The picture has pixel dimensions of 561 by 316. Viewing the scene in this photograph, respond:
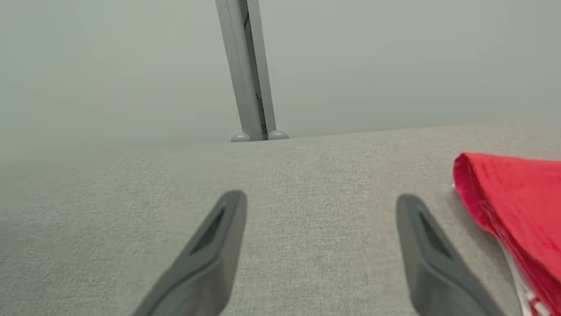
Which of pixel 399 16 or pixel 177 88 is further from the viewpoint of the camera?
pixel 177 88

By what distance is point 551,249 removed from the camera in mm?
179

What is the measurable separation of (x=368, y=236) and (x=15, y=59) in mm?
720

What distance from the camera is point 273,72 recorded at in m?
0.676

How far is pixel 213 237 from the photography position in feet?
0.293

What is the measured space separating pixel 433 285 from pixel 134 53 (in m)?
0.696

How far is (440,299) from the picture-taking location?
0.071m

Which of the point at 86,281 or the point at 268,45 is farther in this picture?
the point at 268,45

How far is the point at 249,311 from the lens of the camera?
0.206 metres

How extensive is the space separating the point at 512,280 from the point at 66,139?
790 millimetres

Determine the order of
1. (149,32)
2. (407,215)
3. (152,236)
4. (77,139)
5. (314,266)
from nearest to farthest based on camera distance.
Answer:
(407,215), (314,266), (152,236), (149,32), (77,139)

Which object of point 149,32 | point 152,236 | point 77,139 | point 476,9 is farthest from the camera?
point 77,139

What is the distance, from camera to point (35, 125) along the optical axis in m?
0.765

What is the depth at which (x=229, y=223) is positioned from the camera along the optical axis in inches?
3.60

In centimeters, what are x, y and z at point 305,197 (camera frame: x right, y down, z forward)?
(2.0, 3.0, 30.0)

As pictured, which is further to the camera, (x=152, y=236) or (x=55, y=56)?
(x=55, y=56)

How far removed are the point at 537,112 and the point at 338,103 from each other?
1.186 ft

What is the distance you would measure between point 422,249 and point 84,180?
1.218ft

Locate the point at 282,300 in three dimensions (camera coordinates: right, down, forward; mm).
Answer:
(1, 79, 210)

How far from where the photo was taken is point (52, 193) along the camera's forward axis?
1.195ft

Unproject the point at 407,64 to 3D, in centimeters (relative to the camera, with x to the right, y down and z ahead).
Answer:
(21.5, -16.0, 64.1)

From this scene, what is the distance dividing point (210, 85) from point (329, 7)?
241 mm

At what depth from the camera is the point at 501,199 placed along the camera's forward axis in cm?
21.4
